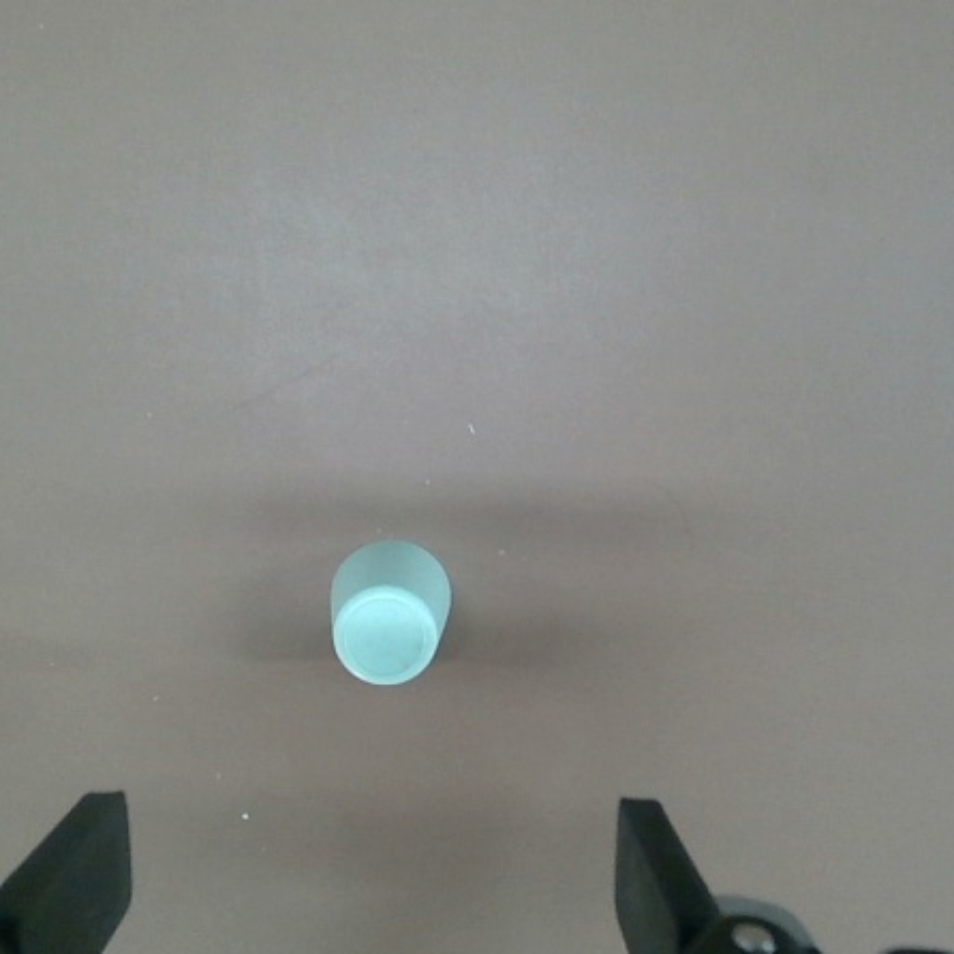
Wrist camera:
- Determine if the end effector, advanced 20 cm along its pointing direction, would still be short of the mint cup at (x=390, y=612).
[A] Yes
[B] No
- A
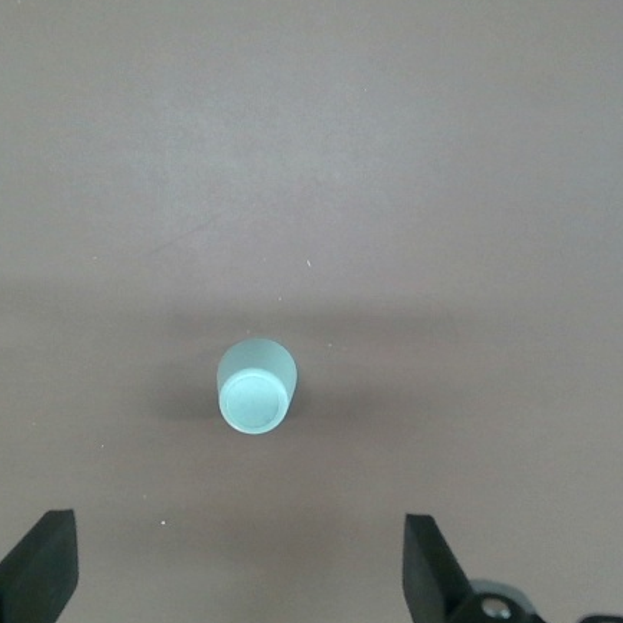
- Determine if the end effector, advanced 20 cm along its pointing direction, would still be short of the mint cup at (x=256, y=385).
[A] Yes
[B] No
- A
